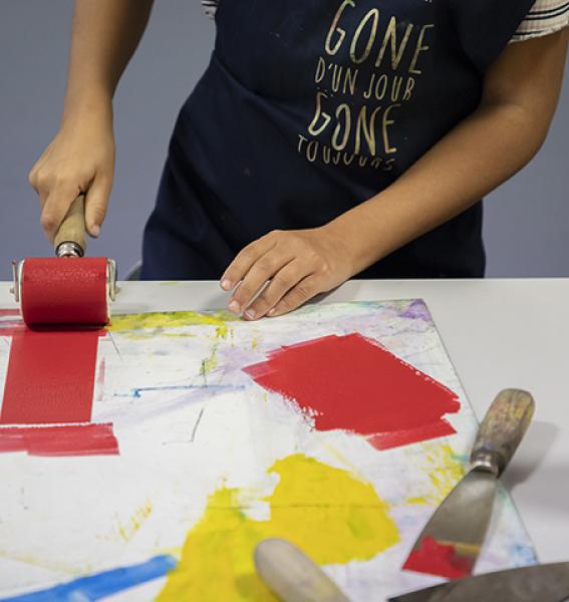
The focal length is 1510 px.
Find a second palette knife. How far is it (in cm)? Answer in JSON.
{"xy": [472, 492], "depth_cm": 130.4}
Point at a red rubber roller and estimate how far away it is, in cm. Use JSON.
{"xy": [66, 280], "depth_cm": 153.5}
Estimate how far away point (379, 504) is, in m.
1.306
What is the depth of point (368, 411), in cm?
142.9
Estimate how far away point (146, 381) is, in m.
1.471
